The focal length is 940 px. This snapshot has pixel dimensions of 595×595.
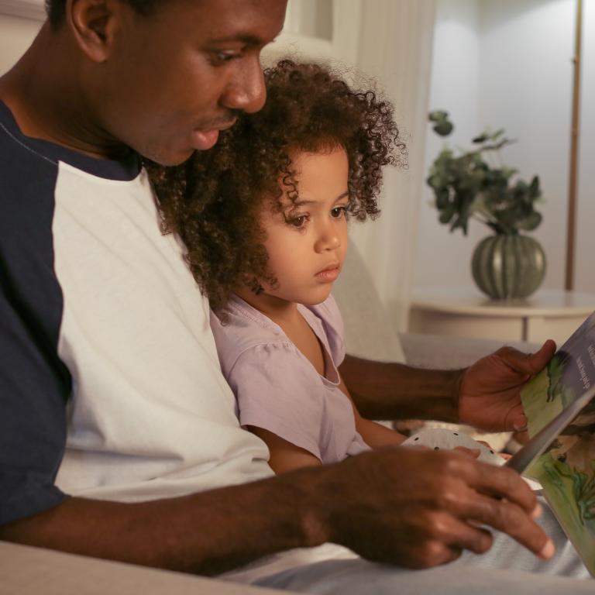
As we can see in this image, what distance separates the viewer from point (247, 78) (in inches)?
35.2

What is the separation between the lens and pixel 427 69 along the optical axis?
2.87m

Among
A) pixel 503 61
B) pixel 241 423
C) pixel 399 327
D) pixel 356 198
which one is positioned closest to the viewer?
pixel 241 423

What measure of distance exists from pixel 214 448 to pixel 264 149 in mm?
408

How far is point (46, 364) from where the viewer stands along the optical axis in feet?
2.71

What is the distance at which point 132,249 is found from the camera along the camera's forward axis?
0.95 metres

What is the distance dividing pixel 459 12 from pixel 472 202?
6.75ft

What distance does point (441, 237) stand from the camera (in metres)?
4.42

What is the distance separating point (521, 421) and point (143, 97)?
0.66 metres

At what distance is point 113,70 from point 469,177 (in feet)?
6.39

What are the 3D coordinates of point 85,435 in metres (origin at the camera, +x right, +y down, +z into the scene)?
(-0.19, 0.13, 0.87)

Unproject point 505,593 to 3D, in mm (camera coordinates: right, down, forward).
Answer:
(151, 215, 686)

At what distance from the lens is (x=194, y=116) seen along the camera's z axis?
2.94ft

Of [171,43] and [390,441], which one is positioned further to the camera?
[390,441]

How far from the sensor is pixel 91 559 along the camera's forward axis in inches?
27.6

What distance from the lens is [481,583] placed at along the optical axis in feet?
2.29

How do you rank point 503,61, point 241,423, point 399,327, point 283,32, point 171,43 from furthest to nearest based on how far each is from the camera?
point 503,61 → point 399,327 → point 283,32 → point 241,423 → point 171,43

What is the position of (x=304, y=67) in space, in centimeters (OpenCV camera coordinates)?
(1, -32, 130)

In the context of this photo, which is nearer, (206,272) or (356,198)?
(206,272)

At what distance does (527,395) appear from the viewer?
1151mm

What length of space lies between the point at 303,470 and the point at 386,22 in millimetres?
2228

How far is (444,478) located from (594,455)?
9.8 inches
